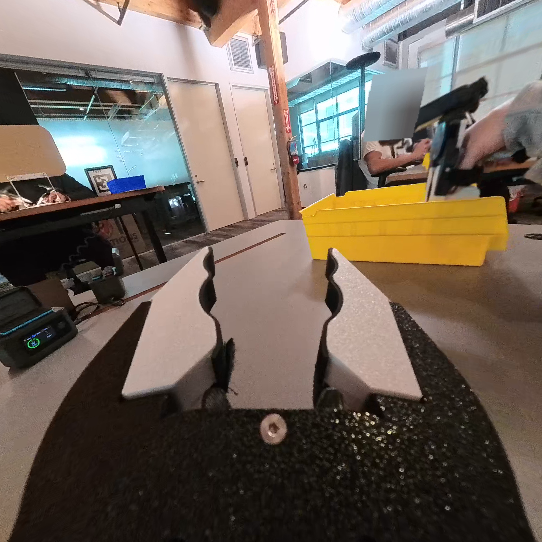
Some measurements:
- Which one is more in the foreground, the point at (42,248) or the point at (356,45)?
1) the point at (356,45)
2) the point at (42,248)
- 2) the point at (42,248)
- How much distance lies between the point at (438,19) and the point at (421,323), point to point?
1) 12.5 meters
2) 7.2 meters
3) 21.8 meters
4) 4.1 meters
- 2) 7.2 meters
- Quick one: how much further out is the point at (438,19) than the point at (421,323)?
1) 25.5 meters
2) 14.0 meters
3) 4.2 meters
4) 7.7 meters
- 3) 4.2 meters
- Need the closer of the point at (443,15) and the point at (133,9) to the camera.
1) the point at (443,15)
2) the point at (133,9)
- 2) the point at (133,9)
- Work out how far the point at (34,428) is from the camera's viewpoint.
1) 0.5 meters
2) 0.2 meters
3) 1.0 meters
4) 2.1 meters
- 2) 0.2 meters
